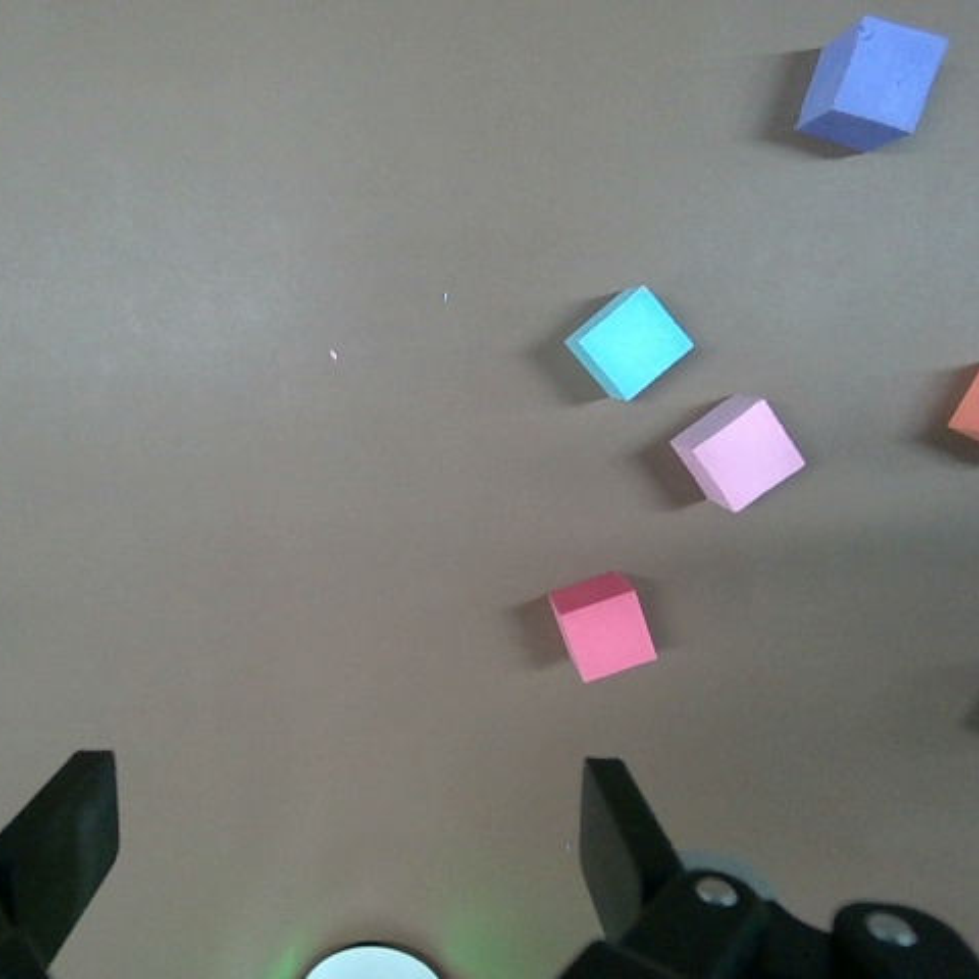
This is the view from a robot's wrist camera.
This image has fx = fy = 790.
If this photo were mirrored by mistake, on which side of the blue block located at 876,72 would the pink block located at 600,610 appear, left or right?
right
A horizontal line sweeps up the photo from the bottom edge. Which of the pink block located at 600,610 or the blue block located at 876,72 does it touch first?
the pink block
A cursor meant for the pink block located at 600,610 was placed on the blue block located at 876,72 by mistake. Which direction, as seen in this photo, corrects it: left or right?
left
